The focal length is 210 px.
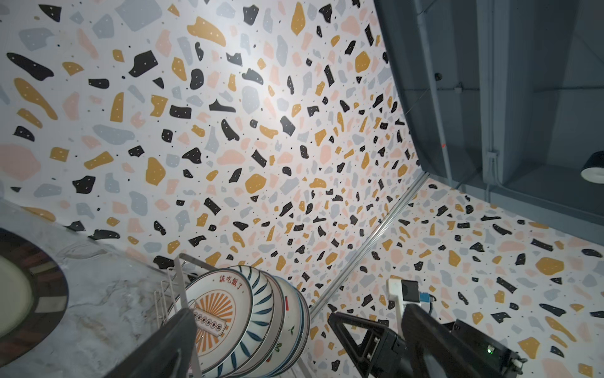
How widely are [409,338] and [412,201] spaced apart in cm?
108.4

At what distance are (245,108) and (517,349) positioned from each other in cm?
102.6

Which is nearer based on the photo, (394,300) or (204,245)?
(394,300)

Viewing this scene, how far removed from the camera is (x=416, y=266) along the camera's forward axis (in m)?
0.890

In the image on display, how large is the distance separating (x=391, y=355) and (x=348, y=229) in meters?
0.677

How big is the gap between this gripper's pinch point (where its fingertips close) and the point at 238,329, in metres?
0.349

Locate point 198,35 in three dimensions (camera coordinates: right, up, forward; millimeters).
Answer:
(-215, 330, 456)

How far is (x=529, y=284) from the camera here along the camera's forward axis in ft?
2.281

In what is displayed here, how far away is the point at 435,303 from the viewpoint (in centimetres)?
79.1

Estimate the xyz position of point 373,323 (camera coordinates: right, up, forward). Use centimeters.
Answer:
(10.4, -16.1, 29.2)

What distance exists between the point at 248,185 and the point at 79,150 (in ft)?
1.189

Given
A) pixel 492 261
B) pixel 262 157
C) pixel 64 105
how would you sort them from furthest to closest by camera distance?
pixel 492 261
pixel 262 157
pixel 64 105

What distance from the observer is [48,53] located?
36.4cm

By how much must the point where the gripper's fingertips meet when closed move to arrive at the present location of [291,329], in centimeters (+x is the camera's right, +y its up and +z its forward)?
(-1.4, -22.6, 38.8)

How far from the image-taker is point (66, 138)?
411 mm

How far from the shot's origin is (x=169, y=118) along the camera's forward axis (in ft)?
1.582

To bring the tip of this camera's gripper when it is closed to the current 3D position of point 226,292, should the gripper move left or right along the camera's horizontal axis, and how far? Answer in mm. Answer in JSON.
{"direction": "left", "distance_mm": 148}

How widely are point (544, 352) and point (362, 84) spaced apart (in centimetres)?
91.8

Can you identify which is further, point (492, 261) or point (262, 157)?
point (492, 261)

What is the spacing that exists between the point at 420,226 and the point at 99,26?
1.160 meters

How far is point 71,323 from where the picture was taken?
0.315 metres

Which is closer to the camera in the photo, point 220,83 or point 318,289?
point 220,83

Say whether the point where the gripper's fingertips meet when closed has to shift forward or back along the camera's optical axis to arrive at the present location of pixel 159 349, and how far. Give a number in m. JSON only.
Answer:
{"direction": "back", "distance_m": 0.024}

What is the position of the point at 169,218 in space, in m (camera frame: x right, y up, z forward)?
(-0.341, -0.047, 0.558)

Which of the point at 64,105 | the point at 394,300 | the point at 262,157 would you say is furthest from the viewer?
the point at 262,157

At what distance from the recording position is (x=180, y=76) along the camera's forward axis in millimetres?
465

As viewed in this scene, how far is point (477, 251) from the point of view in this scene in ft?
2.676
